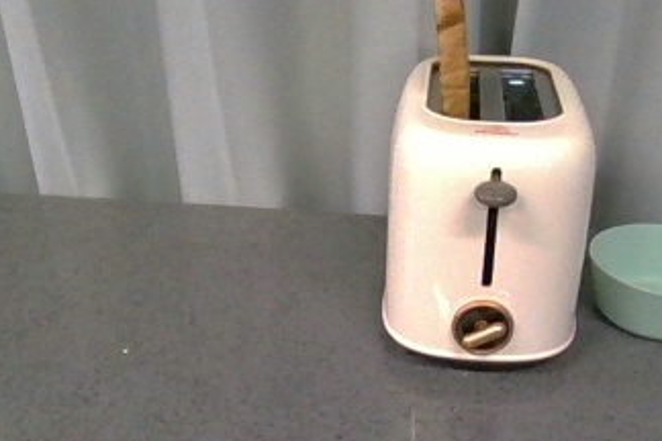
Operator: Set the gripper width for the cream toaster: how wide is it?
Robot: 4.8 in
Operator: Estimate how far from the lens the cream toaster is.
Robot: 18.1 in
